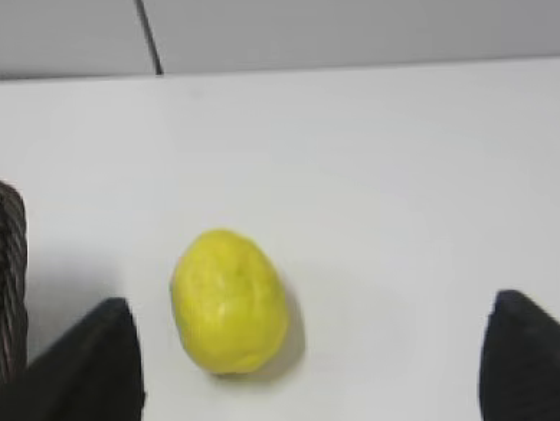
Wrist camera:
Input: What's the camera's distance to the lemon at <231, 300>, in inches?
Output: Roughly 14.1 in.
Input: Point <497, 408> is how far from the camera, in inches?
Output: Roughly 4.5 in.
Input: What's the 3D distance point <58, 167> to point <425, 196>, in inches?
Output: Roughly 10.0 in.
